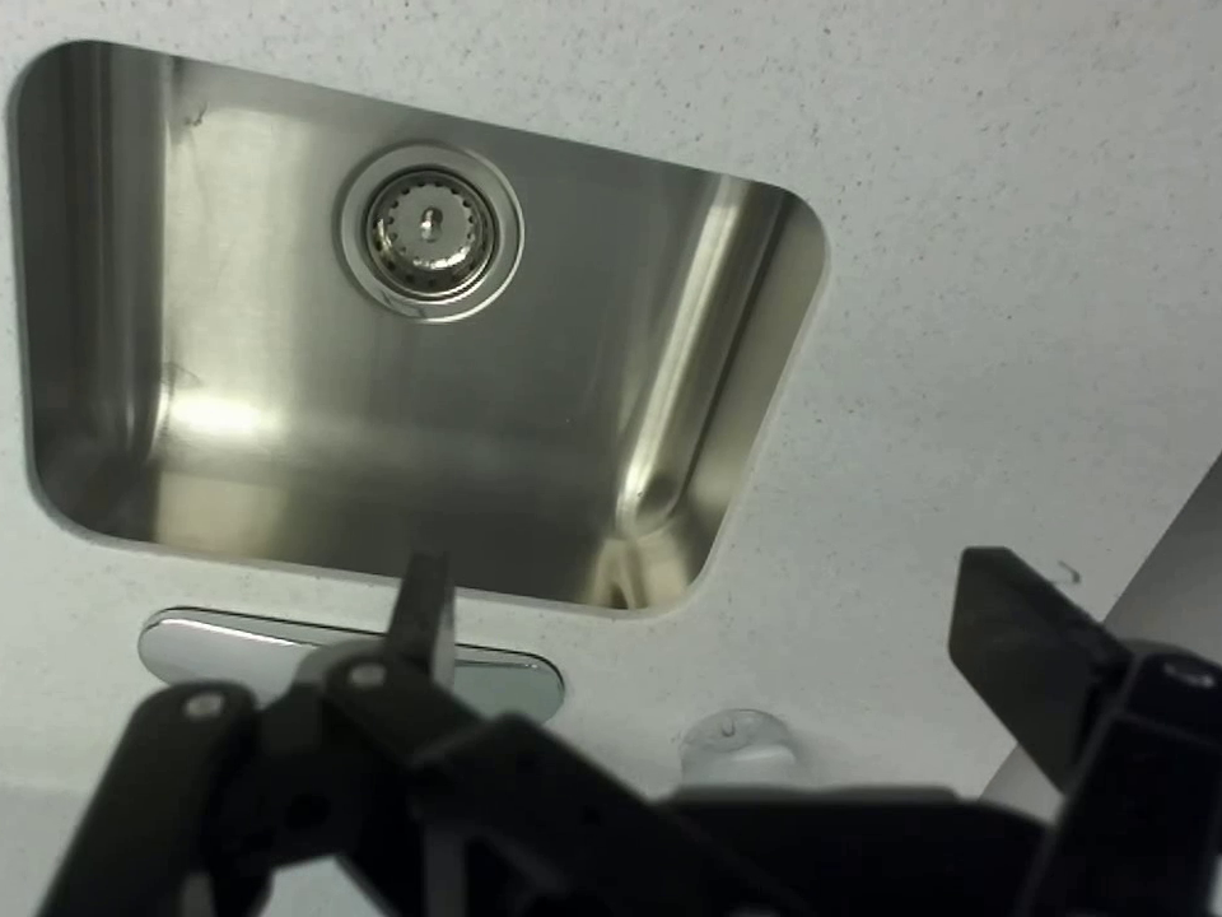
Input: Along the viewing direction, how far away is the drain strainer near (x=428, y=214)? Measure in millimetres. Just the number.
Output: 604
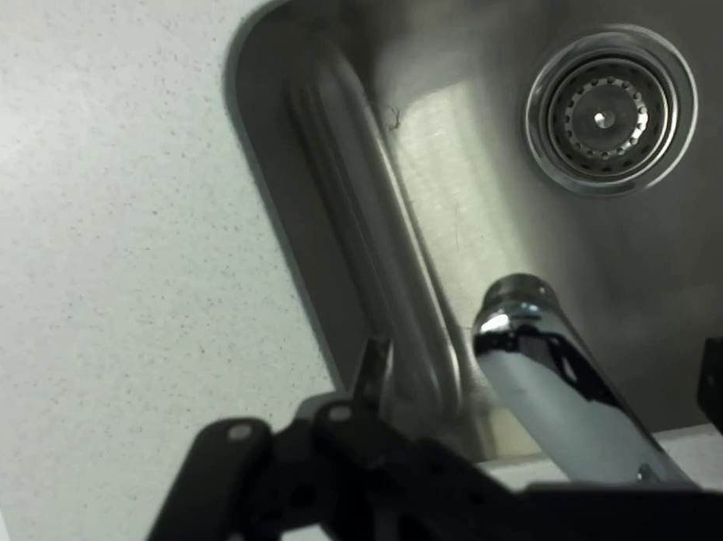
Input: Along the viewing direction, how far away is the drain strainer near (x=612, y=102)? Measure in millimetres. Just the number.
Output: 415
